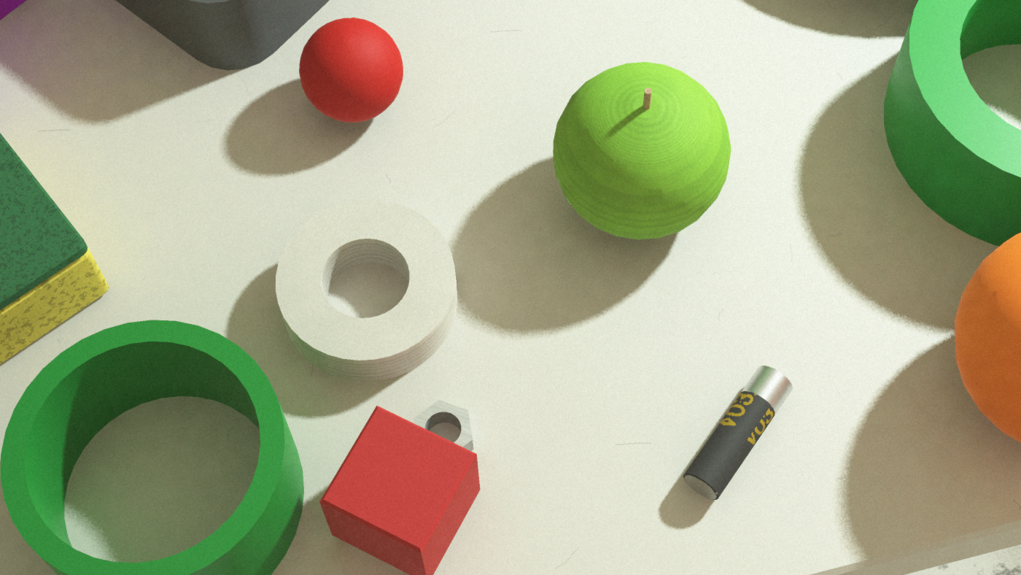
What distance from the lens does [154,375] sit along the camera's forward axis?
1.832ft

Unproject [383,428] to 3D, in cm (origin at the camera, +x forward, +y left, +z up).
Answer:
(53.0, 4.2, -4.7)

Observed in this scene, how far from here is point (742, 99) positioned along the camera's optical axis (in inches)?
24.77

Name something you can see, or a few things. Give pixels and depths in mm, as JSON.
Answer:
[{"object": "ball", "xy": [351, 70], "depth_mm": 595}, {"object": "battery", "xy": [738, 432], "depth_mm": 552}]

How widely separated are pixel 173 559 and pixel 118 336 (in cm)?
8.1

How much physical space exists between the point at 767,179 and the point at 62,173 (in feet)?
0.89

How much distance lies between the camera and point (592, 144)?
1.836 feet

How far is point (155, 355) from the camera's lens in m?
0.54

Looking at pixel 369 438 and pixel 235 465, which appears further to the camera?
pixel 235 465

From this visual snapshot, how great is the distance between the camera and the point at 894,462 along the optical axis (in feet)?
1.84

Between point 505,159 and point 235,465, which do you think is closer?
point 235,465

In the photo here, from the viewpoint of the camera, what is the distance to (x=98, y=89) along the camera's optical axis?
636 millimetres

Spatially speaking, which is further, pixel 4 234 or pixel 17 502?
pixel 4 234

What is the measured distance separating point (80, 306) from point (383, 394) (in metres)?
0.12

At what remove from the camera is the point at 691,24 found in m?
0.65

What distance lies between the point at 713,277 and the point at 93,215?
0.775 ft

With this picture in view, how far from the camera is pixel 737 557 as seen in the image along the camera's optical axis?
0.55 metres

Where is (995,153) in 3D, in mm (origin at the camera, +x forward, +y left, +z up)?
(561, -170, 47)
